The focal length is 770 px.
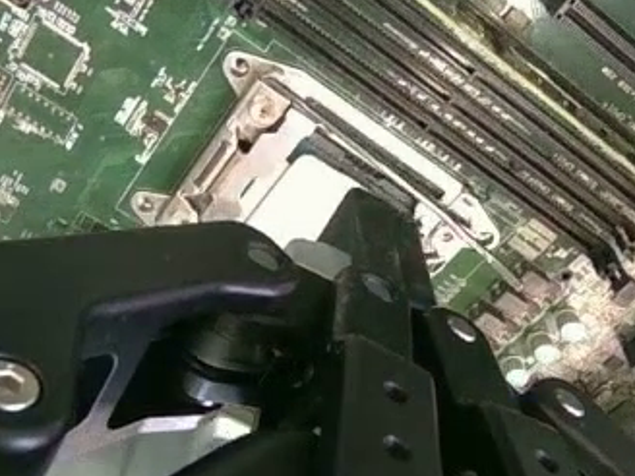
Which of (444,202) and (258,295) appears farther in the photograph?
(444,202)

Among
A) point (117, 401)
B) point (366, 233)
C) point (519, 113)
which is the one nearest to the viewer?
point (117, 401)

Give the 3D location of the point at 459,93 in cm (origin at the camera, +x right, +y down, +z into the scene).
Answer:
(4.1, -4.1, 22.2)

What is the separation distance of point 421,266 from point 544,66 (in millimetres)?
107

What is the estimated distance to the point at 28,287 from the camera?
8.4 cm

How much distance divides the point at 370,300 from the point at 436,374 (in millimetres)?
15

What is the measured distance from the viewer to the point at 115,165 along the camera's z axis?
24.4 cm

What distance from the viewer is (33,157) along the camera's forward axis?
0.798 feet

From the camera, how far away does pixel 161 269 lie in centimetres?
9.8

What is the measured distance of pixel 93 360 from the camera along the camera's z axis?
90 mm

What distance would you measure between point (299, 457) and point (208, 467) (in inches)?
0.43

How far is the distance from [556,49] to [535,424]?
0.148m

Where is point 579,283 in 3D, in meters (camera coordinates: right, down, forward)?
(0.089, 0.016, 0.259)

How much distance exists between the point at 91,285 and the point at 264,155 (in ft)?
0.479

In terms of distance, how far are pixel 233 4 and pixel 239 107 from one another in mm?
35

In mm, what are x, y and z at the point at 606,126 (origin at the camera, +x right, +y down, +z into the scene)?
(86, -33, 229)

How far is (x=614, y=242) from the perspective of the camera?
0.795 ft

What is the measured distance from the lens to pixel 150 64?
0.226m

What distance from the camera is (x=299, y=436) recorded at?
0.087 metres

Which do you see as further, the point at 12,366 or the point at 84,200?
the point at 84,200

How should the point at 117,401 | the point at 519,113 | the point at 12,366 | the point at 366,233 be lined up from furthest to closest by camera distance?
the point at 519,113 > the point at 366,233 > the point at 117,401 > the point at 12,366

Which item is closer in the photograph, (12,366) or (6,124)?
(12,366)

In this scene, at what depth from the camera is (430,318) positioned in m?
0.123
